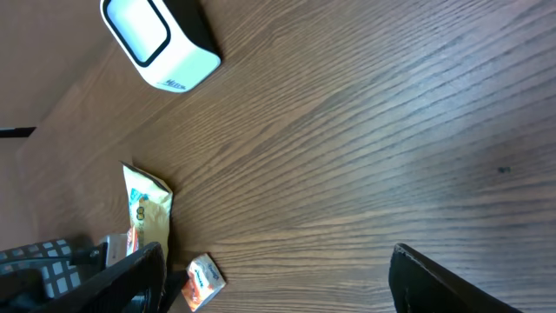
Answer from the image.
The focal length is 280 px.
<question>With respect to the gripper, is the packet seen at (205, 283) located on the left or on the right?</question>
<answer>left</answer>
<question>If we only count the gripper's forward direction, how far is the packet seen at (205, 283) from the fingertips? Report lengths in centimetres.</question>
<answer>20.0 centimetres</answer>
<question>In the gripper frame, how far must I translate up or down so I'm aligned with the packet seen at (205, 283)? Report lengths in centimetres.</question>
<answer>down 24.3 centimetres</answer>
